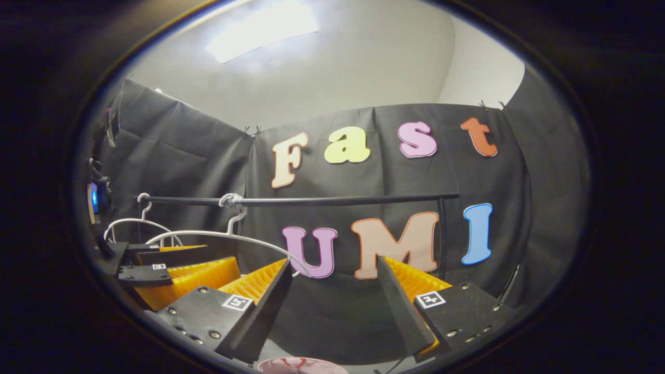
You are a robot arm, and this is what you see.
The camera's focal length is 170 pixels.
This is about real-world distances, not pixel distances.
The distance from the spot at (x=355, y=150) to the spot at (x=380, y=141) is 14.5 cm.
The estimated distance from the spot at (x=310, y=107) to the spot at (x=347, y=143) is 58.4 cm.
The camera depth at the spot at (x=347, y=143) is 84.7 cm.
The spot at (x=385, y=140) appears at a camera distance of 79.5 cm.
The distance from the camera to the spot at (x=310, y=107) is 112.8 cm.
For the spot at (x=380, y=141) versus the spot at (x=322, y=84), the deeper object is the spot at (x=322, y=84).
